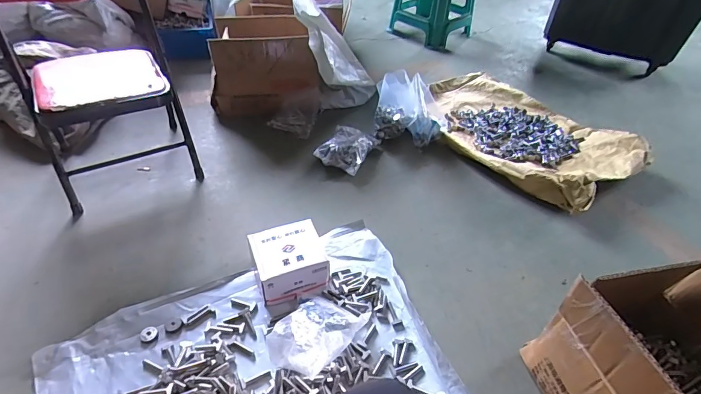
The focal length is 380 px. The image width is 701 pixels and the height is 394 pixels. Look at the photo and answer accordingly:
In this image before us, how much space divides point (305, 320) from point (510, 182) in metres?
0.769

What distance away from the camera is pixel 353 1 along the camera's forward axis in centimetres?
245.5

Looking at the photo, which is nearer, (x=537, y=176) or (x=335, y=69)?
(x=537, y=176)

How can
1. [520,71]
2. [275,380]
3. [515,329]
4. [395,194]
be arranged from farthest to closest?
[520,71], [395,194], [515,329], [275,380]

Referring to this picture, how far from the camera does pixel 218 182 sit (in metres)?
1.099

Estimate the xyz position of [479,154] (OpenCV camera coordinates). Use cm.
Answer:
(39.6, -13.1, 118.3)

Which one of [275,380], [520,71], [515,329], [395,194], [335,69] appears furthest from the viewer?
[520,71]

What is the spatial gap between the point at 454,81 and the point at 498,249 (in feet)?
2.887

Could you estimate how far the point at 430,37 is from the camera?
6.152ft

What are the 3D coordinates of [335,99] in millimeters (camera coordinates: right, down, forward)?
(-55, -362, 1419)

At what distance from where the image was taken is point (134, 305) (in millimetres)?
786

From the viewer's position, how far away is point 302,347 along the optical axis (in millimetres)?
610

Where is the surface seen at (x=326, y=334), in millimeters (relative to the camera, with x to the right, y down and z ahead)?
(-40, 227, 634)

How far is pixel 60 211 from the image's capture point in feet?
3.198

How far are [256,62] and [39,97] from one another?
1.946 feet

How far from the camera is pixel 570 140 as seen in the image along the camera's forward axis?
1287 millimetres

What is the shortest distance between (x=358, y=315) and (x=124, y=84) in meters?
0.782

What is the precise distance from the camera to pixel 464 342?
2.511 feet

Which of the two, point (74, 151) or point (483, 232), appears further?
point (74, 151)

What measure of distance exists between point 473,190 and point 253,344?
28.50 inches

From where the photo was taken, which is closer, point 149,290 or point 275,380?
point 275,380

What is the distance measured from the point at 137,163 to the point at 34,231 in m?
0.303

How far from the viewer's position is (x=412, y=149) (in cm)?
125.3
